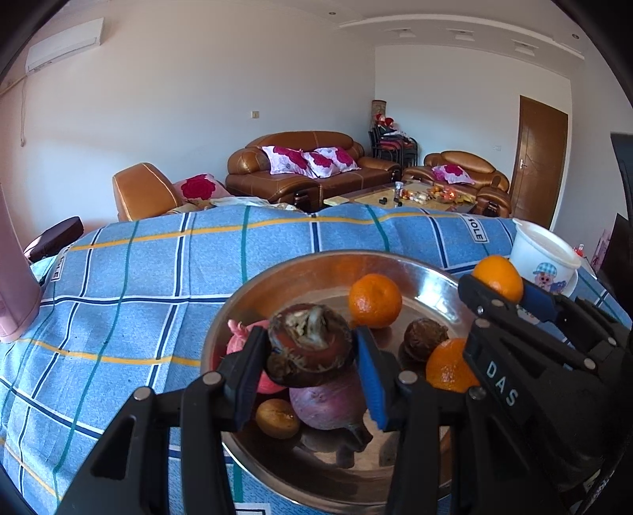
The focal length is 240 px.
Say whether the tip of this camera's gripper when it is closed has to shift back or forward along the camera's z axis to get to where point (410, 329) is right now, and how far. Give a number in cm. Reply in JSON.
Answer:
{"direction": "forward", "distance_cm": 5.1}

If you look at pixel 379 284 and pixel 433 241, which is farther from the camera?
pixel 433 241

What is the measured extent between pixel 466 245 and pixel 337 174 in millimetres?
2433

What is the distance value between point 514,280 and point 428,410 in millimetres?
112

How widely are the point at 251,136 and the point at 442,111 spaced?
3.043 metres

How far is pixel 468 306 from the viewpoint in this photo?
0.126 meters

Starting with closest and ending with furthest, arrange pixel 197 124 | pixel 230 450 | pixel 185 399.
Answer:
pixel 185 399
pixel 230 450
pixel 197 124

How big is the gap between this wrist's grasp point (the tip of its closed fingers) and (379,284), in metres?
0.093

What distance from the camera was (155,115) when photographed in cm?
156.5

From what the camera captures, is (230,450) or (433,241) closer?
(230,450)

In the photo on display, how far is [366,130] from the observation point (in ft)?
11.966

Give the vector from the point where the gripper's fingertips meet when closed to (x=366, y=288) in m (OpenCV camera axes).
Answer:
(0.048, -0.020, 0.067)

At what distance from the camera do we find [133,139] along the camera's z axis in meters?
1.530

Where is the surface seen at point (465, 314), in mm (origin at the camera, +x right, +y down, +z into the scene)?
(144, 40, 188)

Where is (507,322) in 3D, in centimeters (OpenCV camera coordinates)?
(8.7, 2.3, 7.9)

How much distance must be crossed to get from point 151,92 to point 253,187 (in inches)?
57.47

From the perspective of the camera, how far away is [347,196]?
162.0 cm

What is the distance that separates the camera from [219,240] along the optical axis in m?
0.256

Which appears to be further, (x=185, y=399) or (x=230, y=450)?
(x=230, y=450)

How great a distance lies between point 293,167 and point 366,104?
2.571 meters

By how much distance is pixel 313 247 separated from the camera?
0.256 metres

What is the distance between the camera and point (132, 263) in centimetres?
23.8

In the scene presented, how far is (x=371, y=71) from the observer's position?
3175mm

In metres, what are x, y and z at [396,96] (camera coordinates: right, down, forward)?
(1.533, -3.093, 3.263)

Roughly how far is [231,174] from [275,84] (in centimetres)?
129.7

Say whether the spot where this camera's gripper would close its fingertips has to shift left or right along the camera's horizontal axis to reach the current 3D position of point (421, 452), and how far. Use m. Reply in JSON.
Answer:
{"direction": "right", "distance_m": 0.029}

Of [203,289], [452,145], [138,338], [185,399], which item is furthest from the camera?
[452,145]
